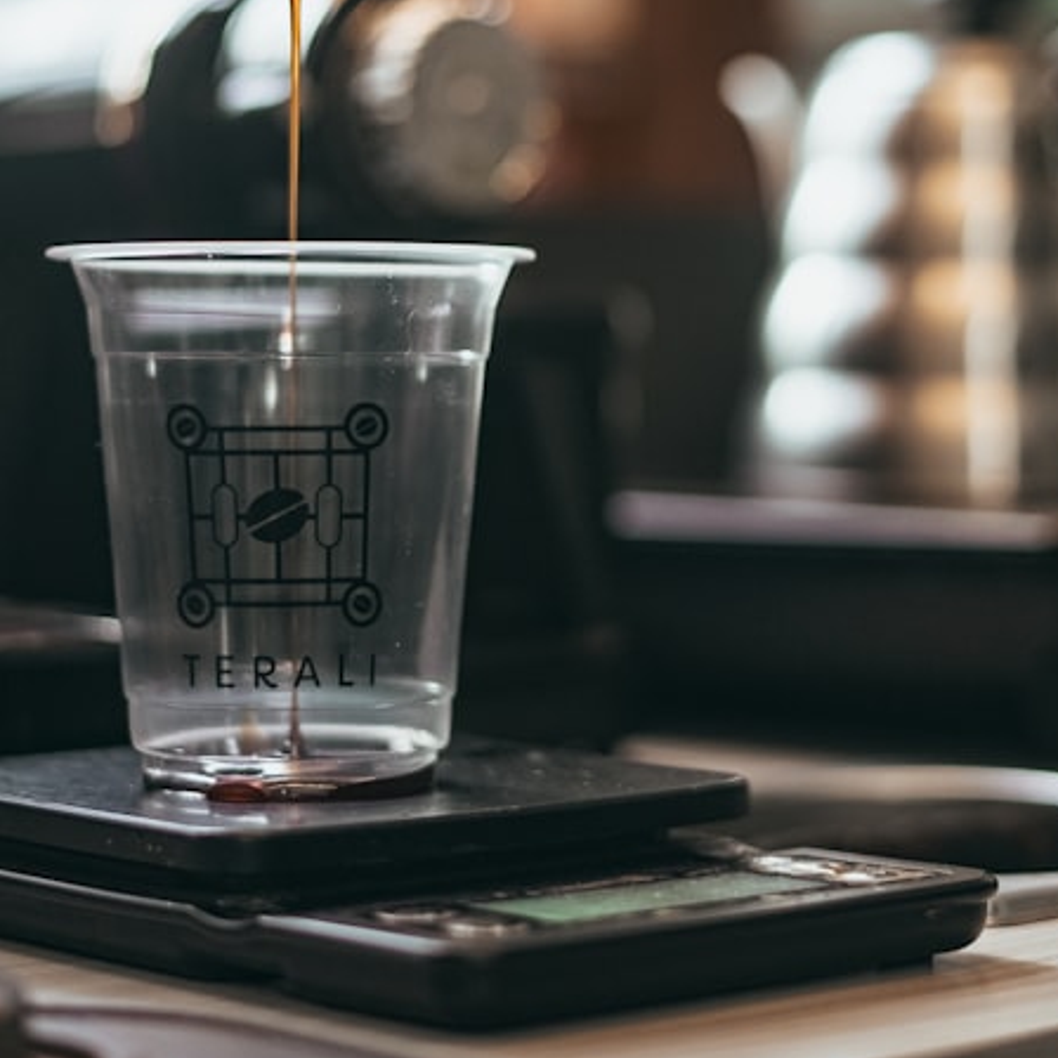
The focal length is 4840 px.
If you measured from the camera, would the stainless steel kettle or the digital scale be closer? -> digital scale
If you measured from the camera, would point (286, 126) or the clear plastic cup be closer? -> clear plastic cup
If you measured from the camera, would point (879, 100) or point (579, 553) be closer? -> point (579, 553)
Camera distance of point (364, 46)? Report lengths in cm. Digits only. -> 115.2
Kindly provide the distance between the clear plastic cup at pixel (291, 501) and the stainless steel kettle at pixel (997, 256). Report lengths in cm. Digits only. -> 48.3
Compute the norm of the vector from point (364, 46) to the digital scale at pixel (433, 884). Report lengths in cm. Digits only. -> 29.7
